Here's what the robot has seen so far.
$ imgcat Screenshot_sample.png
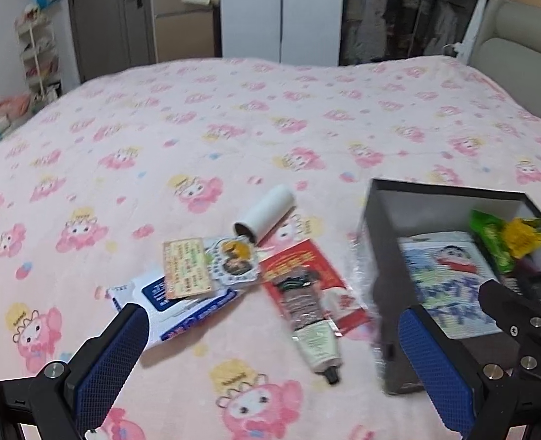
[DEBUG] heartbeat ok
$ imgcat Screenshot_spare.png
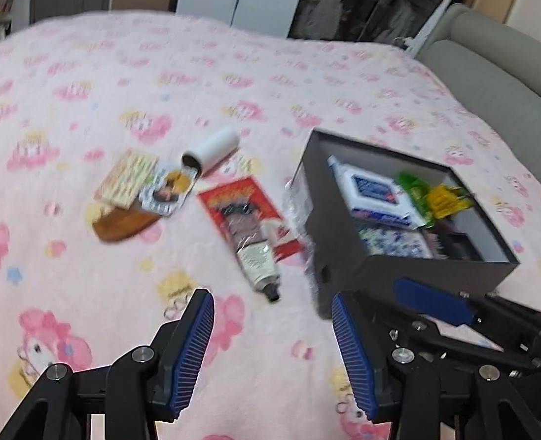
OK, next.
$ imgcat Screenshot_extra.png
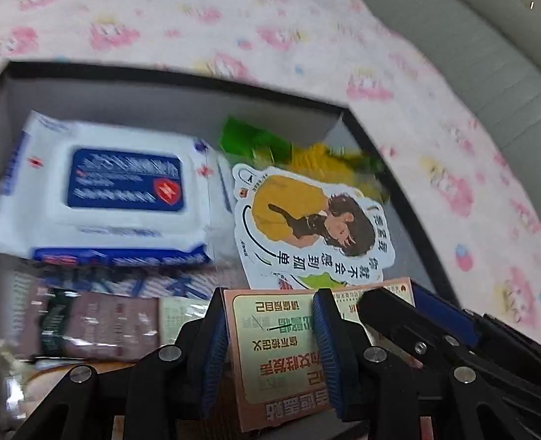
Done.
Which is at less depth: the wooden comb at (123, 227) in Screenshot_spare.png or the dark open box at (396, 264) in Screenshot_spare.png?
The dark open box

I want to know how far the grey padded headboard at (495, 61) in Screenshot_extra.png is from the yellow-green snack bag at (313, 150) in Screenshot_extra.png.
Approximately 675 mm

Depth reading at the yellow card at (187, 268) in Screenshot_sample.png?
Approximately 355 mm

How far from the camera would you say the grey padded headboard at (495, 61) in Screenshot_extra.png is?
Approximately 508 mm

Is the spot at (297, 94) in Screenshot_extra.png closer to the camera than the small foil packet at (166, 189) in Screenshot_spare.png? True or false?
True

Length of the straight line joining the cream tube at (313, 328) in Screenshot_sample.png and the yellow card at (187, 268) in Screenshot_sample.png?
Approximately 164 mm

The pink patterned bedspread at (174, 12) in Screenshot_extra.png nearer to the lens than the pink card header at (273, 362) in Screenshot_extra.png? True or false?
False

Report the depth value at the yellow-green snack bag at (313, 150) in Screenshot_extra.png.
Approximately 224 mm

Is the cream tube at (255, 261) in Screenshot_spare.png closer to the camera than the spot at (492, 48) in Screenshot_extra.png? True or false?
True

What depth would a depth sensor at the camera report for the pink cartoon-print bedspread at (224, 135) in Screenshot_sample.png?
Approximately 636 mm

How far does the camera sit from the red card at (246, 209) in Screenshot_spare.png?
Approximately 380 mm

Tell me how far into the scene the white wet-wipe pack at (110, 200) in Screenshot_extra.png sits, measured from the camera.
Approximately 157 mm

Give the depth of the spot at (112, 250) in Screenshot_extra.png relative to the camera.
Approximately 146 mm

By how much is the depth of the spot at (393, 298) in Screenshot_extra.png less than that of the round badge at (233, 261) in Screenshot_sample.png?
250 mm

